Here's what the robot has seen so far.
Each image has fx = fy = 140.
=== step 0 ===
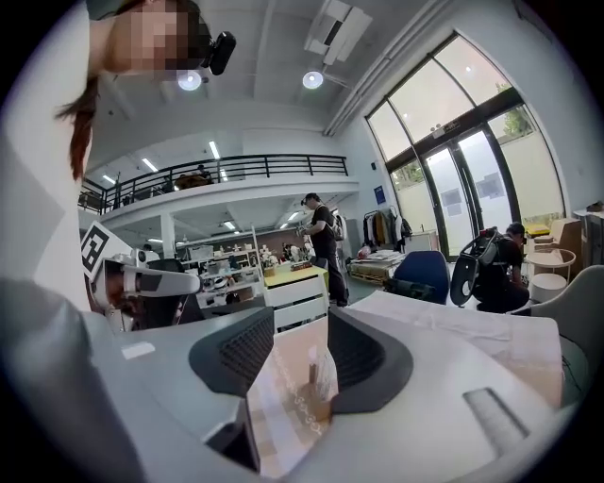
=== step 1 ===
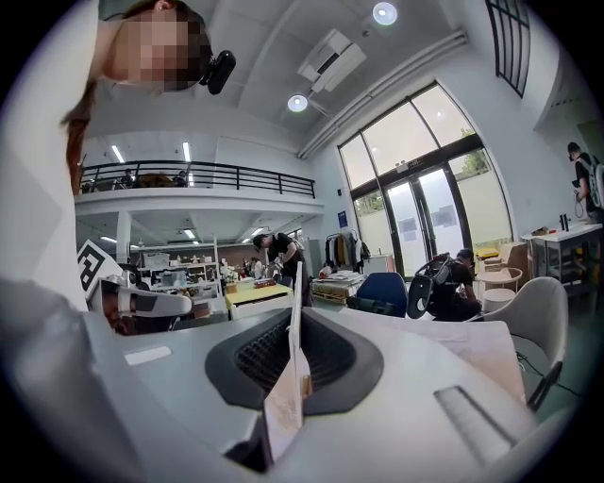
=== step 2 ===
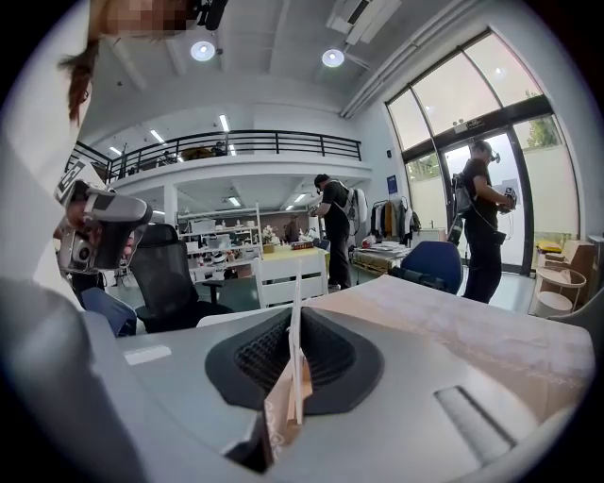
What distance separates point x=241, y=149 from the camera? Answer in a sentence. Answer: Point x=241, y=149 sits about 3.11 m away.
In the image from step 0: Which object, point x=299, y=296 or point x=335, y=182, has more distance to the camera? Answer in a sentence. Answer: Point x=335, y=182 is the more distant one.
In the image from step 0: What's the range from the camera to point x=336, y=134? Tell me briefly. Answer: Estimated at 4.52 m.
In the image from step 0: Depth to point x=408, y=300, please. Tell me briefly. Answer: 0.48 m or so.
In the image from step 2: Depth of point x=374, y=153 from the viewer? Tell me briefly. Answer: 3.57 m, roughly.
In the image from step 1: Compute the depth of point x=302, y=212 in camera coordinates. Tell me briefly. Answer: Depth: 4.29 m.
